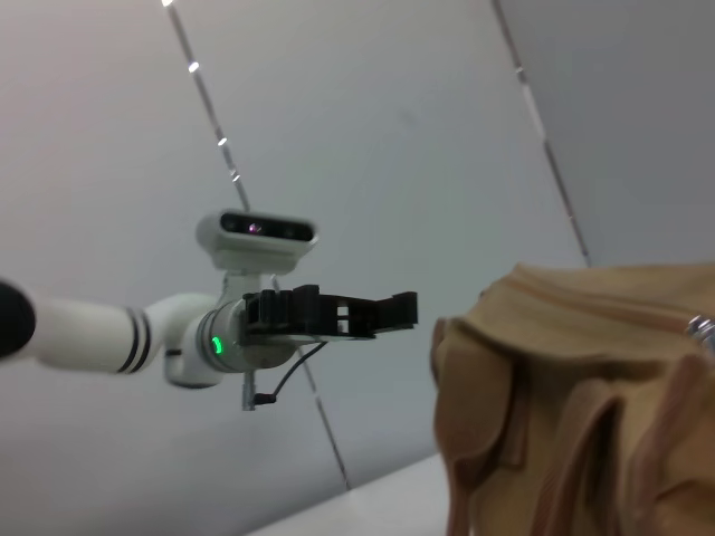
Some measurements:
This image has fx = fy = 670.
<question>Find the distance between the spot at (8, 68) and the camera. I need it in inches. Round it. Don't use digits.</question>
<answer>thirty-one inches</answer>
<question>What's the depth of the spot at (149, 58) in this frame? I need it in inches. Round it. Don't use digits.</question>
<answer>thirty-three inches</answer>
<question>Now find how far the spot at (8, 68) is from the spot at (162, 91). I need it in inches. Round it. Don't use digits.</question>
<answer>seven inches</answer>
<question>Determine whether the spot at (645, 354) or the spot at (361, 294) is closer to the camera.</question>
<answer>the spot at (645, 354)</answer>
